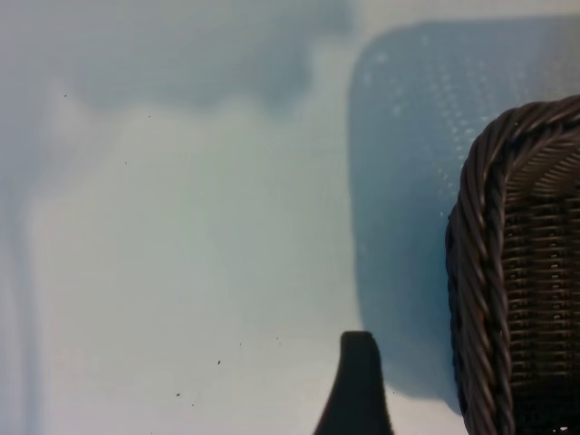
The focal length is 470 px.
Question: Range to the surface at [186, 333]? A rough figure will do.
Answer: 16 cm.

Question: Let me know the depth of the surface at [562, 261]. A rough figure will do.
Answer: 16 cm.

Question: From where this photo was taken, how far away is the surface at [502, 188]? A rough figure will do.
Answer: 12 cm.

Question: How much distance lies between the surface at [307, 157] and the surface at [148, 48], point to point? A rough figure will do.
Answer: 6 cm.

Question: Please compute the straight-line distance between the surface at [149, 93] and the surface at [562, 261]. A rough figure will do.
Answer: 15 cm.

